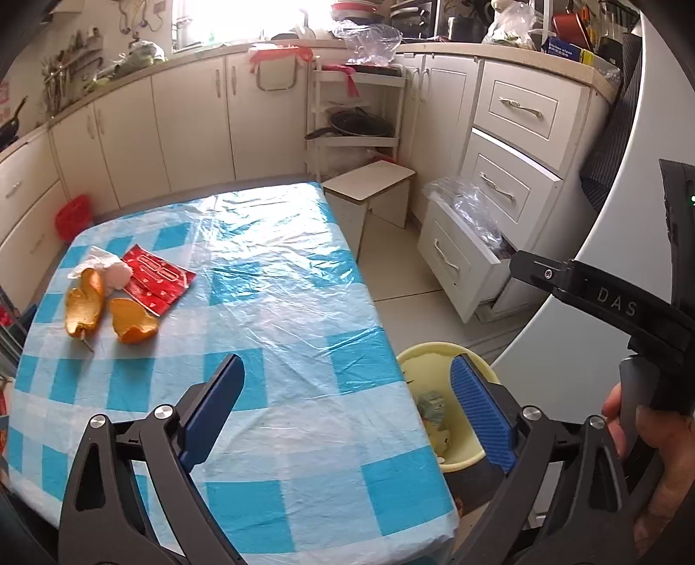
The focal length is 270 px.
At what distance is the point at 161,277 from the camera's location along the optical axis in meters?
0.27

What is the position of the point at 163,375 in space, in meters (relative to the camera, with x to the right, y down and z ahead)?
(-0.163, 0.082, 0.187)

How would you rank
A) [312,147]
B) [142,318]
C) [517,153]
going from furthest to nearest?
[312,147] > [517,153] > [142,318]

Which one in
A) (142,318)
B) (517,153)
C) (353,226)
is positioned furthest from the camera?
(353,226)

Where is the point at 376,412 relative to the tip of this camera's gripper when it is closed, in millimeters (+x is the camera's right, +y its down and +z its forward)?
(23, 62, 51)

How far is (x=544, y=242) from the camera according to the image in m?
0.50

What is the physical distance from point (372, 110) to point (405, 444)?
51.52 inches

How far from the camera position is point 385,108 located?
3.492ft

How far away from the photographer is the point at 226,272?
0.28 m

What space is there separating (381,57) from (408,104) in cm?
23.0

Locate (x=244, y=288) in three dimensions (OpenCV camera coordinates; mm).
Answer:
(-105, 6, 266)

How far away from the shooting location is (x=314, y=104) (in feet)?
3.09

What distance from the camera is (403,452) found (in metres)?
0.16

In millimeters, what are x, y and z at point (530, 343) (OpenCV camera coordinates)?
(334, 110, 391)

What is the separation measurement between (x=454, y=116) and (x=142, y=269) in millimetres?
872

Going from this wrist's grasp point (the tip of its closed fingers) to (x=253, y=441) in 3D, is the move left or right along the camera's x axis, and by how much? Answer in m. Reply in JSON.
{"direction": "left", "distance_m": 0.066}

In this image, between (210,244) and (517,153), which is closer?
(210,244)

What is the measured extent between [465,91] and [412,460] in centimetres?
86.1

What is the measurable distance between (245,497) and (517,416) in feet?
0.56

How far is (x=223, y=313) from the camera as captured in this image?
9.56 inches

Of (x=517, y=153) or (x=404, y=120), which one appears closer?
(x=517, y=153)

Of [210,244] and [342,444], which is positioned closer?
[342,444]

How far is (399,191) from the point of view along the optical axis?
101.8cm

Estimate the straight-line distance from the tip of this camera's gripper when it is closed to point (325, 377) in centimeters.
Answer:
8.4

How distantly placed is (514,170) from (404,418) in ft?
2.00

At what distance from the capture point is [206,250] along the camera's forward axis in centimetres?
30.6

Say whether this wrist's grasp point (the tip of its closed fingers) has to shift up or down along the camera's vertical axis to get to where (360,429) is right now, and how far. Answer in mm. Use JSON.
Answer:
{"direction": "down", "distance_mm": 70}
